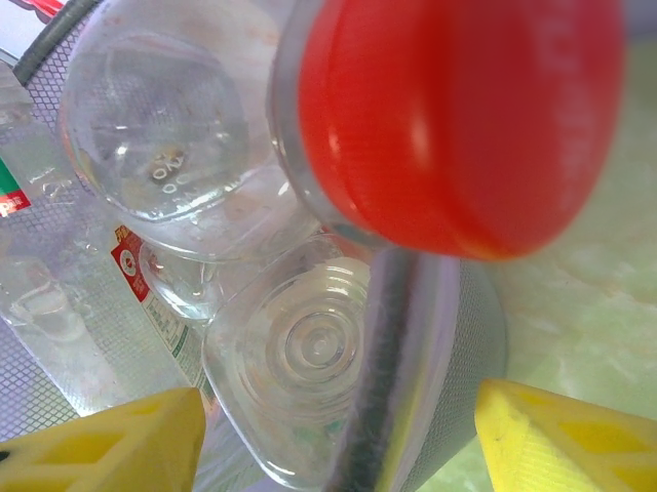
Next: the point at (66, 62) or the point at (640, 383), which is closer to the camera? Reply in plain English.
The point at (66, 62) is the nearer one.
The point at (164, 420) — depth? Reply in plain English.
Estimated at 0.08 meters.
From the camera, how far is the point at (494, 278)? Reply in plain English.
Close to 0.32 meters.
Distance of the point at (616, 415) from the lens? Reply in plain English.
Roughly 0.07 meters from the viewpoint.
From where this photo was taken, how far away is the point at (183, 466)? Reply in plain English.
Around 0.08 meters.
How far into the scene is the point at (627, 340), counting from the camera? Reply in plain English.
0.27 meters or so.
